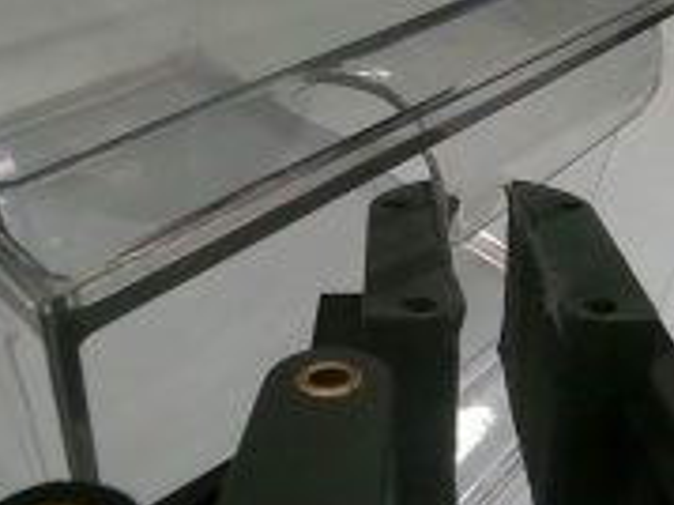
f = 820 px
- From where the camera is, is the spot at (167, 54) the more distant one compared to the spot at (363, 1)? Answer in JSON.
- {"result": true}
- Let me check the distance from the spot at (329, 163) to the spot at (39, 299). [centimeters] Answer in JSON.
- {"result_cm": 2.2}
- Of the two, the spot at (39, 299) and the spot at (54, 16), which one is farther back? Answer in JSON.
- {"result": "spot at (54, 16)"}
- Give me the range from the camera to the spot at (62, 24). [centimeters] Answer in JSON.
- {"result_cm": 25.5}
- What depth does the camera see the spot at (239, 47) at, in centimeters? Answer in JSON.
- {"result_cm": 27.3}
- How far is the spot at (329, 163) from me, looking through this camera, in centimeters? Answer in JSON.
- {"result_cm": 6.0}
